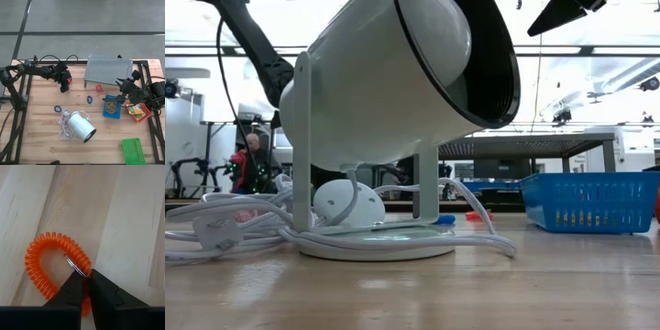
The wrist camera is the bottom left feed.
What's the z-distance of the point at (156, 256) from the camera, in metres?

Somewhere near 0.115 m.

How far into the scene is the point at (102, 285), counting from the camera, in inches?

Depth: 3.1 in.

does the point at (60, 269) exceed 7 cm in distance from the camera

yes

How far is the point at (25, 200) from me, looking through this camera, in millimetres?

Looks like 107 mm.

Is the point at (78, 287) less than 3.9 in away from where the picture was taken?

yes

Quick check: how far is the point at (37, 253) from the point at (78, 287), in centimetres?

4.0 cm or so.

